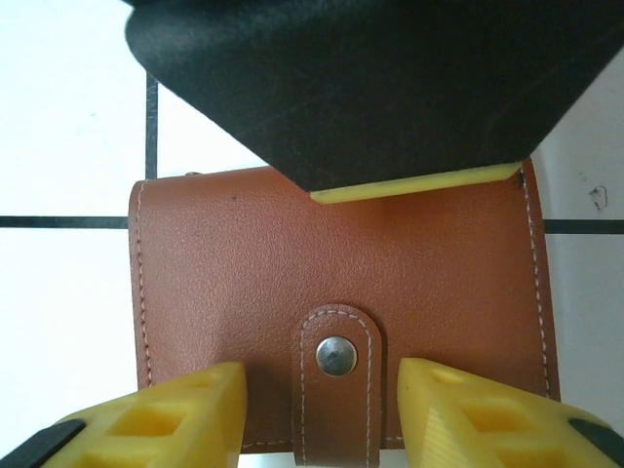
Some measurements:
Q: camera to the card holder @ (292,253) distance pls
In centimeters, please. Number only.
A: 9.4
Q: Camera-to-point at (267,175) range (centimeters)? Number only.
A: 9.9
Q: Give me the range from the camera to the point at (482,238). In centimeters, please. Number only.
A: 9.0
